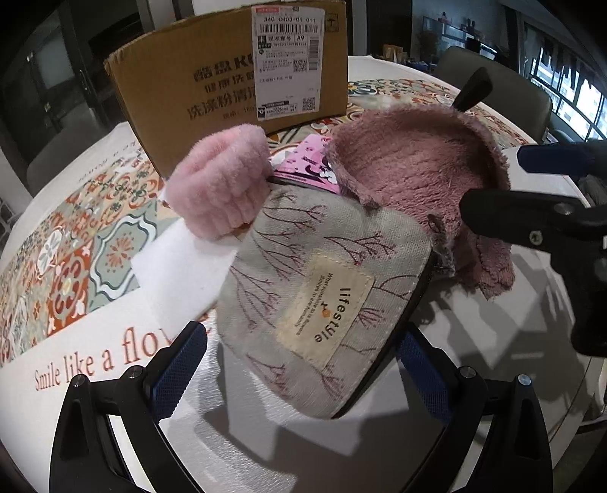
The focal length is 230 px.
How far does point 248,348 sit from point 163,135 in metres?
0.201

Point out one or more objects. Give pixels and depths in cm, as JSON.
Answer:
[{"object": "towel", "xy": [417, 171], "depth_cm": 8.7}, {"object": "fluffy pink headband", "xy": [220, 182], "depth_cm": 11.9}, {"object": "grey canvas pouch", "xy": [315, 288], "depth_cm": 10.4}, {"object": "white sheet", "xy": [182, 266], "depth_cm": 14.9}]

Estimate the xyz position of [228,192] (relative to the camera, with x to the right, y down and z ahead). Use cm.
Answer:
(-4.1, -3.7, 12.6)

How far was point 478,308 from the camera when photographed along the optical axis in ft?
0.383

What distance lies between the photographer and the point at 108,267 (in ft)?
0.521

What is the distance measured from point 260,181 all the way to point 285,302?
0.263 ft

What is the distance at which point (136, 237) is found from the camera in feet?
0.566

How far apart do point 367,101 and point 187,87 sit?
257 mm

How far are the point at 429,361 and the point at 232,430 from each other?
0.102 metres

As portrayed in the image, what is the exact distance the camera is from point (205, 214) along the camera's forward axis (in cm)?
13.1

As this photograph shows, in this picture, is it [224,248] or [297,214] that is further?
[224,248]

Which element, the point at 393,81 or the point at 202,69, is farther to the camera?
the point at 393,81

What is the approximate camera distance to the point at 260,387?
0.354 feet

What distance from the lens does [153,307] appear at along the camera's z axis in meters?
0.135

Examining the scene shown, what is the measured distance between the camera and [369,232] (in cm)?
9.0

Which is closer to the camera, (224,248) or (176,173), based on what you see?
(176,173)

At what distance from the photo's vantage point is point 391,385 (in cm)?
10.2

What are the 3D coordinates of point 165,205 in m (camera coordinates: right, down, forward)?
(-0.128, -0.050, 0.190)
